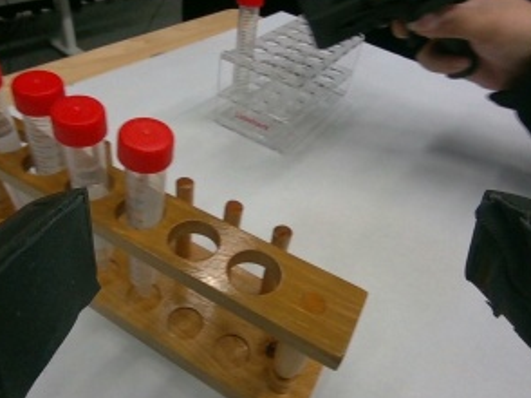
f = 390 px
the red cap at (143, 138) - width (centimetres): 2.0
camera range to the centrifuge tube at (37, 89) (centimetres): 16.1
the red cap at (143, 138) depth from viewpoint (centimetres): 14.6
